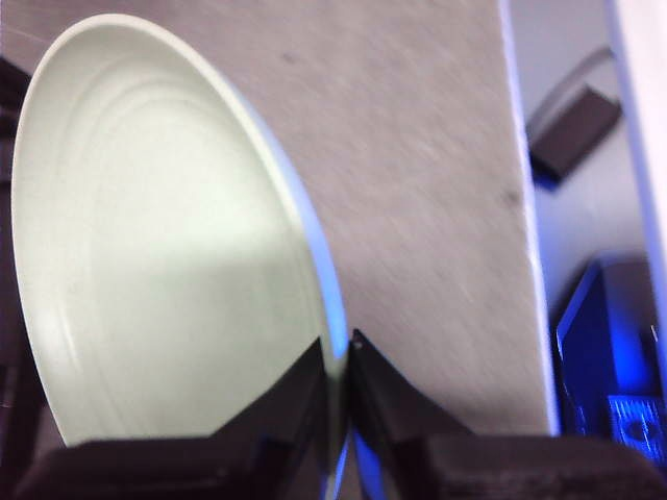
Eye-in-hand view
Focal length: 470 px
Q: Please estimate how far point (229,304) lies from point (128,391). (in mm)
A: From point (229,304) to point (128,391) it is 79mm.
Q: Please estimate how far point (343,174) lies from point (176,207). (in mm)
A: From point (343,174) to point (176,207) it is 108mm.
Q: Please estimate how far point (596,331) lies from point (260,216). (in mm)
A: From point (596,331) to point (260,216) it is 757mm.
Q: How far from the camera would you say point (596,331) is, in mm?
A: Relative to the camera, point (596,331) sits at a depth of 758mm.
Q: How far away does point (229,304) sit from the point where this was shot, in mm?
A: Relative to the camera, point (229,304) sits at a depth of 171mm.
